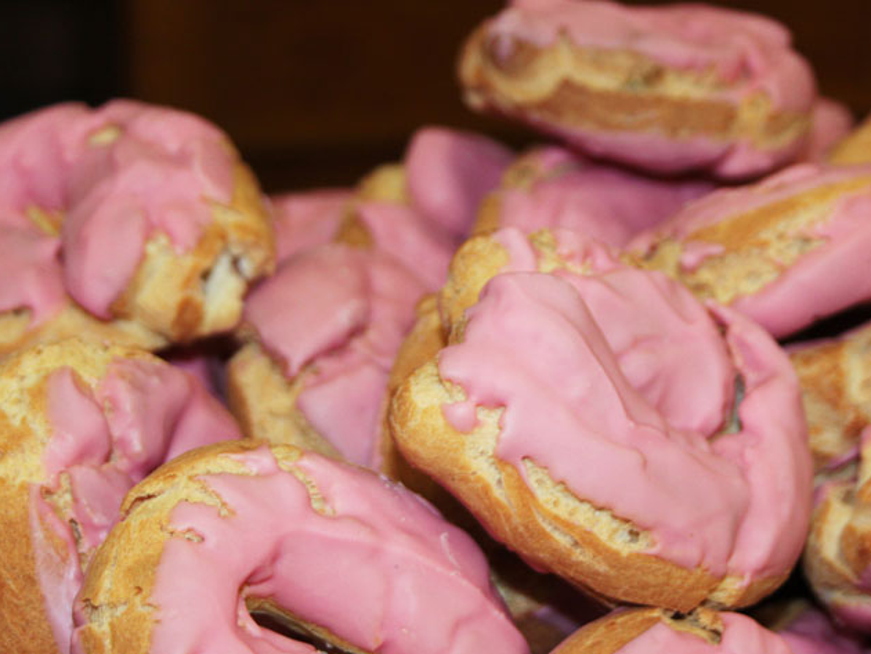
Question: What does the pink icing located at (643, 411) measure lengthwise?
Answer: approx. 7.2cm

Question: Checking: how far is the pink frosted pastry located at (53, 517) from my camera right now?
Answer: approx. 36.0cm

Question: what is distance of the pink icing located at (643, 411) to the camera
Answer: approx. 37.1cm

